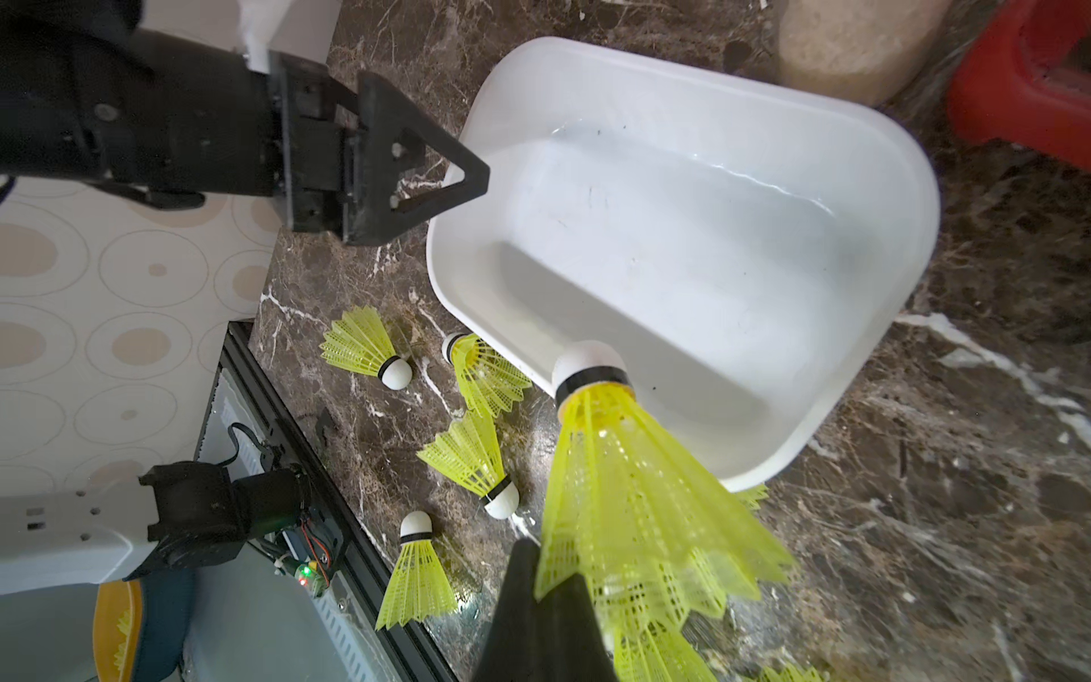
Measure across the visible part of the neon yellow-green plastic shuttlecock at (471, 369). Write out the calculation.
Real size: about 7.3 cm
Opposite edges: (443, 344), (512, 406)
Apparent size = sqrt((512 - 443)^2 + (406 - 344)^2) = 93 px
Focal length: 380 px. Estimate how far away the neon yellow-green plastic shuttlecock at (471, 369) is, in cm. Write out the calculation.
Distance = focal length * real size / apparent size = 380 * 7.3 / 93 = 29.8 cm
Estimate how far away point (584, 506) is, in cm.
9.3
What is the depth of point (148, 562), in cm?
32.9
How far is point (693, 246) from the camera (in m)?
0.233
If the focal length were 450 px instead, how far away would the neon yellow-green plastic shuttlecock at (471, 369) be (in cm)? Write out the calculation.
Distance = focal length * real size / apparent size = 450 * 7.3 / 93 = 35.3 cm
